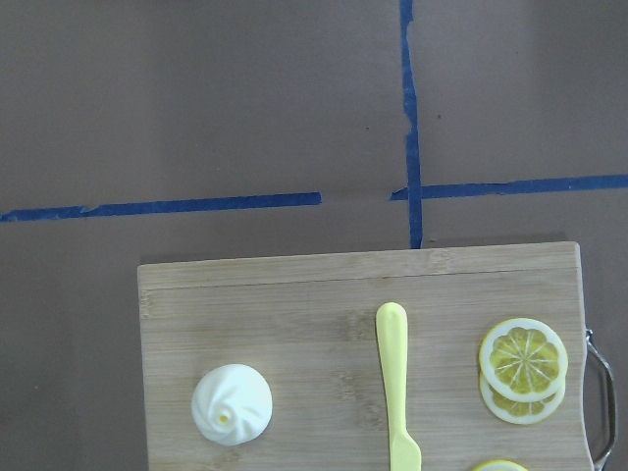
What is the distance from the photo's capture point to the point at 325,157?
1.169 feet

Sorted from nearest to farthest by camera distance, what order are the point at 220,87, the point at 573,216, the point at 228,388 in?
1. the point at 228,388
2. the point at 573,216
3. the point at 220,87

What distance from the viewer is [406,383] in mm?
333

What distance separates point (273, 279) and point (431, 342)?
0.413 ft

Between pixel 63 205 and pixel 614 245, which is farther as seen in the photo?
pixel 63 205

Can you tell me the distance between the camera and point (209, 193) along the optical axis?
1.198ft

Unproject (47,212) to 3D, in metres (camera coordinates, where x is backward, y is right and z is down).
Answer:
(-0.378, -0.223, -0.018)

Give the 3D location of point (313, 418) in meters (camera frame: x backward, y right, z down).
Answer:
(-0.340, -0.001, 0.138)

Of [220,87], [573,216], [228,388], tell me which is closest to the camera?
[228,388]

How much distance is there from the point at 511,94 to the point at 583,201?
0.096 metres

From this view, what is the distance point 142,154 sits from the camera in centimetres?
37.0

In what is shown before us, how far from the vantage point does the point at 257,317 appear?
0.345 m

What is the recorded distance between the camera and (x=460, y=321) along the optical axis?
1.084 feet

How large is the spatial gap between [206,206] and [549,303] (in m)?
0.269

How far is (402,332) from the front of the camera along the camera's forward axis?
32.7cm

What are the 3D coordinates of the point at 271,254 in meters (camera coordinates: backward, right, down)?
(-0.360, -0.035, 0.016)

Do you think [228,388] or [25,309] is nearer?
[228,388]

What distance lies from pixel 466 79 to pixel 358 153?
9.8 centimetres

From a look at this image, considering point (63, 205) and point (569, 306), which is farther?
point (63, 205)

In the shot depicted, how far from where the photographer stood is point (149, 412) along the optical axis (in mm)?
353

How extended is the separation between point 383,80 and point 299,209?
0.119 metres

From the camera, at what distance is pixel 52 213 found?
0.378 meters

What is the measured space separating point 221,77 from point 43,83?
0.152 m
